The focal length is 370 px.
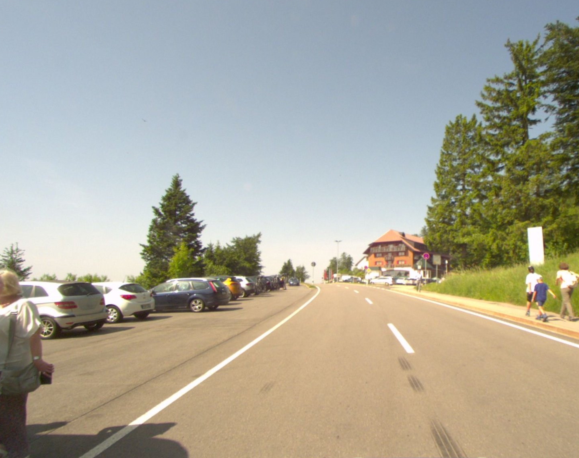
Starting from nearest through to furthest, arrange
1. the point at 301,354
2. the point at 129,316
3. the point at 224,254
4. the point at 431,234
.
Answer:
1. the point at 301,354
2. the point at 129,316
3. the point at 431,234
4. the point at 224,254

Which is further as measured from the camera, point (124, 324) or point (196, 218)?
point (196, 218)

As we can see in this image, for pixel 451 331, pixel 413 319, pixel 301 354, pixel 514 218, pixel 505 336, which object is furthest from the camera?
pixel 514 218

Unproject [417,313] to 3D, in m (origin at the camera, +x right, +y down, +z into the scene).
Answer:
(5.07, 3.32, 13.62)

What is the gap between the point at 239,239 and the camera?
66878 mm

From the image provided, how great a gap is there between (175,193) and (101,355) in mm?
30909

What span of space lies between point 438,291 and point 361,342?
2128cm

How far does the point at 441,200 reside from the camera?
132 feet

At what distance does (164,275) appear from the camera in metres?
35.8

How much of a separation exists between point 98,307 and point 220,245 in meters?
65.6

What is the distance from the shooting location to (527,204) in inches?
1076

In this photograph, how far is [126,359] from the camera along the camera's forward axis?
840 centimetres

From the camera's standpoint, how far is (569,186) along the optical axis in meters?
26.2

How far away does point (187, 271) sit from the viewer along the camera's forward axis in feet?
102

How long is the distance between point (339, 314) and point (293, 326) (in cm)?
322

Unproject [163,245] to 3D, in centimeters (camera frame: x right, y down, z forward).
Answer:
(-1082, 163, 3543)

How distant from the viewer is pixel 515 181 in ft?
94.8

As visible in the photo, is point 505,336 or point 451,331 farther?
point 451,331

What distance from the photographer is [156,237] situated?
3623 cm

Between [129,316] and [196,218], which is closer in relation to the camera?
[129,316]

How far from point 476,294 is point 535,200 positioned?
1373cm

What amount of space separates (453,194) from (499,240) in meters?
11.4

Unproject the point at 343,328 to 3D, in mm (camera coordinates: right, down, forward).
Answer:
(1637, 3005, 10754)
